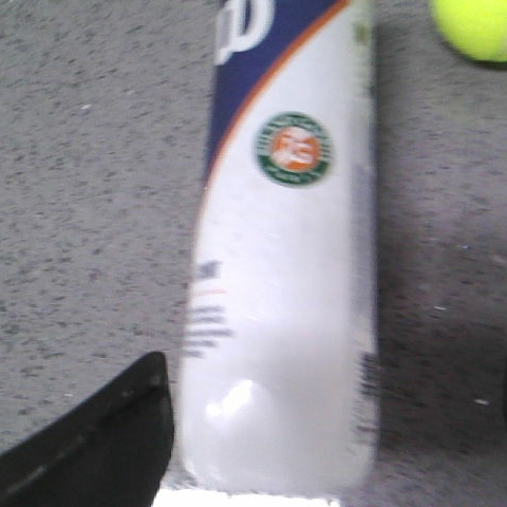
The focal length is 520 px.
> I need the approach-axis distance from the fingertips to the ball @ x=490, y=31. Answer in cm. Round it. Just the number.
17
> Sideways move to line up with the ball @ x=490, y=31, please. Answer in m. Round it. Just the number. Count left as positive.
-0.07
